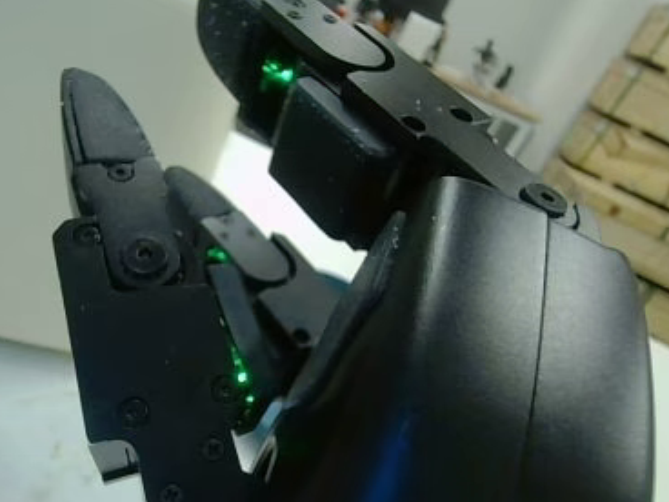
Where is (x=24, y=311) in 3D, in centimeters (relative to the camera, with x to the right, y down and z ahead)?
(-12.6, 2.4, 20.7)

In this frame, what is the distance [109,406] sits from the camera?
6.8cm

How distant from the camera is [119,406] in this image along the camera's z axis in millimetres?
68

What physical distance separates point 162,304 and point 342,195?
0.035 meters

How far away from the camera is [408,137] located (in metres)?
0.089

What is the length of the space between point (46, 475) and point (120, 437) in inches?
5.69

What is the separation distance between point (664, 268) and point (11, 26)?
3.414 meters

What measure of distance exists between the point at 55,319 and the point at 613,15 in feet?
12.125

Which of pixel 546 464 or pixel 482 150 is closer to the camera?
pixel 546 464

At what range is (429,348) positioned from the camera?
5.7 cm

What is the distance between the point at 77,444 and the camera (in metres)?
0.194

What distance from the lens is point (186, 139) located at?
193mm

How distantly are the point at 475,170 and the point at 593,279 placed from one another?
0.94 inches

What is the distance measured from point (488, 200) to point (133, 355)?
0.052 metres

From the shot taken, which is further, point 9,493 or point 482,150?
point 9,493

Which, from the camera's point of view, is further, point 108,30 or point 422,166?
point 108,30

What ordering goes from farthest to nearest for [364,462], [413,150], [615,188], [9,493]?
[615,188] → [9,493] → [413,150] → [364,462]

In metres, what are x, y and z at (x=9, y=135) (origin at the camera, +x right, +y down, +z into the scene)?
(-0.108, -0.039, 0.175)

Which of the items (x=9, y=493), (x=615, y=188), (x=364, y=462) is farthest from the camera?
(x=615, y=188)

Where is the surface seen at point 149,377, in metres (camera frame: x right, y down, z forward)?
(-0.025, 0.017, 0.071)

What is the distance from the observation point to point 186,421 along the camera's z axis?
0.228 ft

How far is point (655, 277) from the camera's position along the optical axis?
308.6 centimetres

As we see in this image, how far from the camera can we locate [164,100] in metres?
0.183
